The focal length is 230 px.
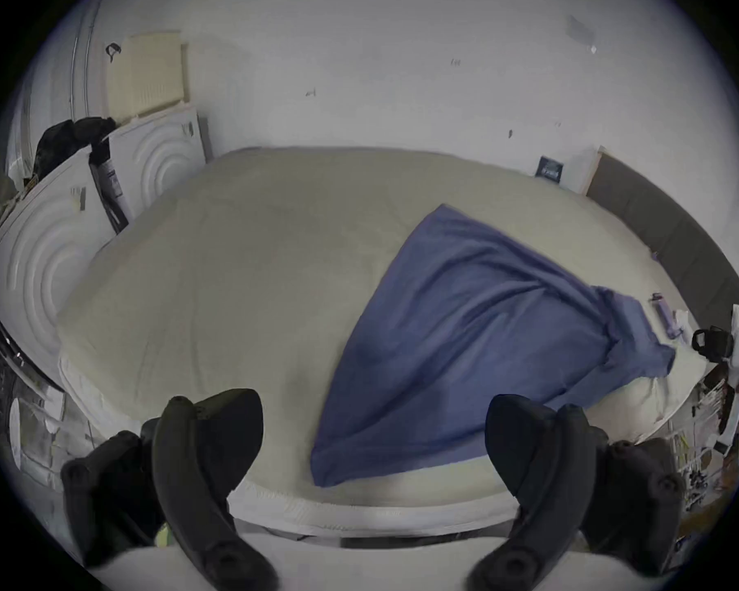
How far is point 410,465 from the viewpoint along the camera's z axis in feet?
0.57

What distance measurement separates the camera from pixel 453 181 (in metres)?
0.63

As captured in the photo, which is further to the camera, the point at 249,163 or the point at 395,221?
the point at 249,163

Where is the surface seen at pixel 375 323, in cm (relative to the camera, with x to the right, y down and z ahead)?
(0.6, 3.2, 26.8)

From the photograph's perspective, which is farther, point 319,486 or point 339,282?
point 339,282

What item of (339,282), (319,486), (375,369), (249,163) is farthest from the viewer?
(249,163)

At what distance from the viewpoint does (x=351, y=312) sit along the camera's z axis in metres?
0.28

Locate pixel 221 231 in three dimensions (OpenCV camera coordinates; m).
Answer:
(-0.297, -0.127, 0.393)

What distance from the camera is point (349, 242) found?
1.203 ft

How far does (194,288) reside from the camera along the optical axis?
29.3cm

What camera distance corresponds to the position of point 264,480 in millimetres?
152

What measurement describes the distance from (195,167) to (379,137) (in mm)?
928

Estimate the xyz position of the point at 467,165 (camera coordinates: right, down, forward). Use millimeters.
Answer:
(411, -548, 819)

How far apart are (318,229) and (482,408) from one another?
363 mm

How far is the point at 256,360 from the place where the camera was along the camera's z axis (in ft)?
0.75

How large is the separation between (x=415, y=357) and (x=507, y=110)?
1.22m

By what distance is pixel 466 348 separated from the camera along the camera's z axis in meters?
0.25

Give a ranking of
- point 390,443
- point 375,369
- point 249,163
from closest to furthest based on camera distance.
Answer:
point 390,443 → point 375,369 → point 249,163

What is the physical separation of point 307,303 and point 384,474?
0.21 meters

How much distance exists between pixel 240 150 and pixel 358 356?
1.18 metres

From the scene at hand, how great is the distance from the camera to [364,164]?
0.69m

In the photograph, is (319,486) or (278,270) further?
(278,270)

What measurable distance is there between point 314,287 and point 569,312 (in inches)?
15.65
